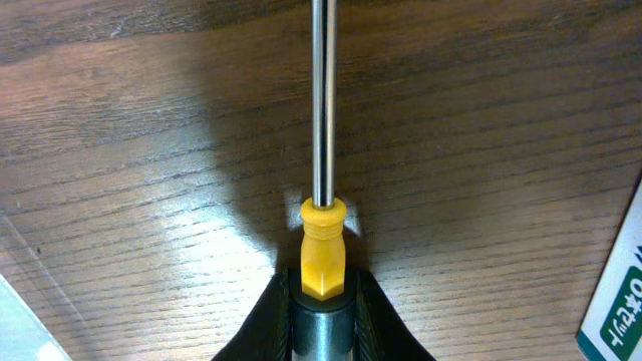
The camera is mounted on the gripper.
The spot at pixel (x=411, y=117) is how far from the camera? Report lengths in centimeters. Approx. 7.1 centimeters
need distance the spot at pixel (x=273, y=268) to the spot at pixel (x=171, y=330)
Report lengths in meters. Approx. 0.044 meters
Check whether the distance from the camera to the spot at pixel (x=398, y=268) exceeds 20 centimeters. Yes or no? No
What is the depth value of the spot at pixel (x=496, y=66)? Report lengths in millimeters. Approx. 66 millimeters
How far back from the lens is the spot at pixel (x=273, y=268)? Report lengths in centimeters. Approx. 9.1 centimeters
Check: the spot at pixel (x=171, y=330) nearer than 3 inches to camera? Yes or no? No
